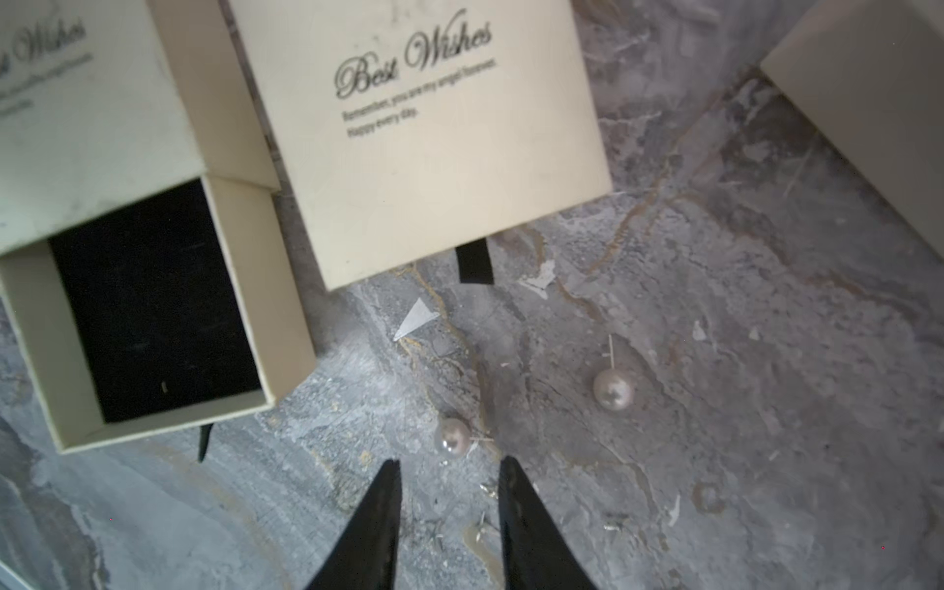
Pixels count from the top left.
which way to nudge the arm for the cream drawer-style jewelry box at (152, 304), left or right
left
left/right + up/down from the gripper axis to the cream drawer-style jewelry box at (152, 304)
left by 0.102 m, then up by 0.035 m
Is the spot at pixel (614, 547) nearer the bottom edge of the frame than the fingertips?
yes
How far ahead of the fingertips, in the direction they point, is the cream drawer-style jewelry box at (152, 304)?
0.034 m
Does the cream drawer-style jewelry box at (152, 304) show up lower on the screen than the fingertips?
no
